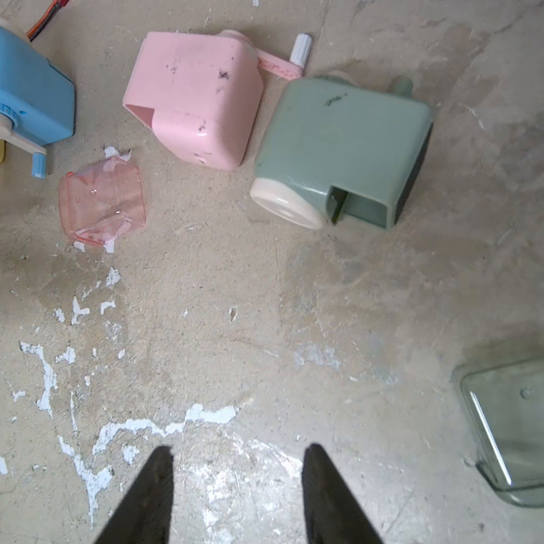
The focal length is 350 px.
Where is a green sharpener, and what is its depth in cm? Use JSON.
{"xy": [341, 150], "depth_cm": 17.3}
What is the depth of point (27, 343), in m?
0.317
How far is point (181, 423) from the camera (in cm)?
25.1
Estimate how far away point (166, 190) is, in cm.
28.1
